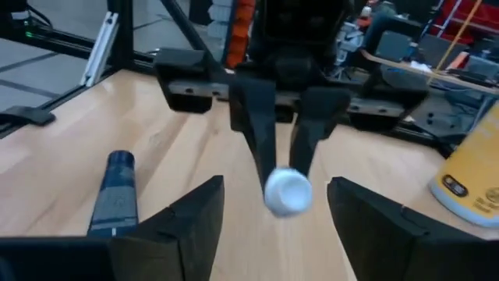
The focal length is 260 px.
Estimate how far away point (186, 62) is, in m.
0.165
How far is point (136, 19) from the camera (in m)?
0.504
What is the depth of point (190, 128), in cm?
41.1
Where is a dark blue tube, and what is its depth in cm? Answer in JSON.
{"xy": [115, 215], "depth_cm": 24.2}
